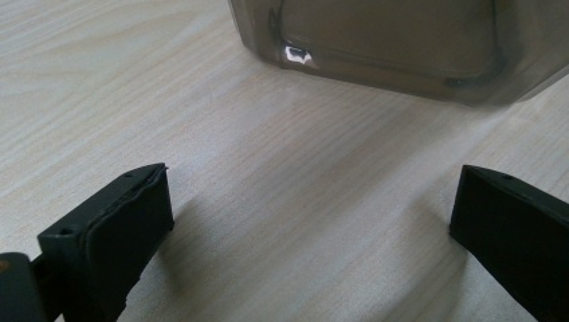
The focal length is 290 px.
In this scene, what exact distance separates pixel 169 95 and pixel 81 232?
0.079 metres

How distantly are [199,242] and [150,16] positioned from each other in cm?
11.5

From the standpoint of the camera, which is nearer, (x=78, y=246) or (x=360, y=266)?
(x=78, y=246)

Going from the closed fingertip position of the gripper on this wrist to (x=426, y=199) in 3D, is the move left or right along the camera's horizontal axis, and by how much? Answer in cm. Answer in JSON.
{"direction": "right", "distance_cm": 4.2}

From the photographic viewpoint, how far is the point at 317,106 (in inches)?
4.79

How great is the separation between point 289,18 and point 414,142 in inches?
3.34

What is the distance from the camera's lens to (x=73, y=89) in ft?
0.408

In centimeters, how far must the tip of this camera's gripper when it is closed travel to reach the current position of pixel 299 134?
1.8

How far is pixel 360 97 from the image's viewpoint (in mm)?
124

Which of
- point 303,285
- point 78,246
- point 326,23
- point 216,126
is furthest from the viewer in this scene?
point 326,23

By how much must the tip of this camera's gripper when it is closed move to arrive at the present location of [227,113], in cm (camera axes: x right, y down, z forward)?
(-3.3, -2.7, 0.6)

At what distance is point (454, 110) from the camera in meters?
0.121

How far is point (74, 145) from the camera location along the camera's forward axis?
0.113m

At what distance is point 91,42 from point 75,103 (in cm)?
3.6

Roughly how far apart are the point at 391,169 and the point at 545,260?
0.054 metres

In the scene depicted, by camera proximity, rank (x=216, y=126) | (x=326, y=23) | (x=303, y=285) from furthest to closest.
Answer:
(x=326, y=23)
(x=216, y=126)
(x=303, y=285)

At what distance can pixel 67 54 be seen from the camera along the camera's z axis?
133mm

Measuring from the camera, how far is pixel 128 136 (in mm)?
115

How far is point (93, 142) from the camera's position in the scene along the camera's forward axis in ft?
0.373

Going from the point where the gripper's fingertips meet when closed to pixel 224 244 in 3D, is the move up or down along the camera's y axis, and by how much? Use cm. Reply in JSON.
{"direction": "down", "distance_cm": 2.1}

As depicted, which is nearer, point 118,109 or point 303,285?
point 303,285

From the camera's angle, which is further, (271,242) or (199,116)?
(199,116)

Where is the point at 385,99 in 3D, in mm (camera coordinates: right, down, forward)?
(43, -26, 124)

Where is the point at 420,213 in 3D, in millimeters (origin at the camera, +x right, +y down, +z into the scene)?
(48, 19, 103)

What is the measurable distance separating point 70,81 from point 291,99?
0.319ft

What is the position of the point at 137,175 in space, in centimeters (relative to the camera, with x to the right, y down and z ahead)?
(-4.0, 0.4, 7.9)

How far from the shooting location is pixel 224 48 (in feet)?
0.442
